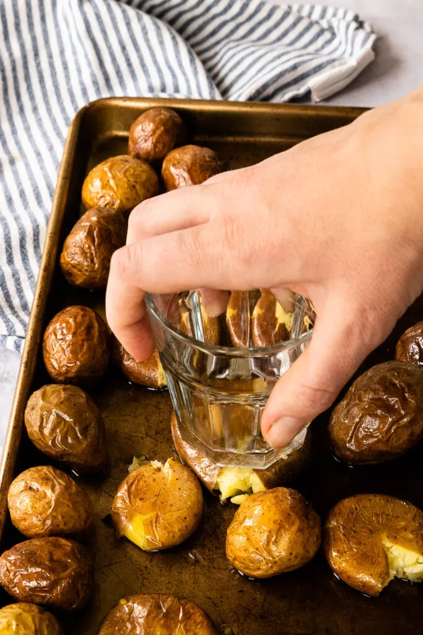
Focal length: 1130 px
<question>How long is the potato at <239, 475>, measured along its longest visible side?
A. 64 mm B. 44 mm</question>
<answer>A.</answer>
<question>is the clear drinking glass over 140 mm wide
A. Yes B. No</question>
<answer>B.</answer>
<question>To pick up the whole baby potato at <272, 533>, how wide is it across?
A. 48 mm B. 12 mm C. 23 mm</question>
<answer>A.</answer>
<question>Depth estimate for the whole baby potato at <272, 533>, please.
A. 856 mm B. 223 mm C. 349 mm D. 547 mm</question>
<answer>D.</answer>
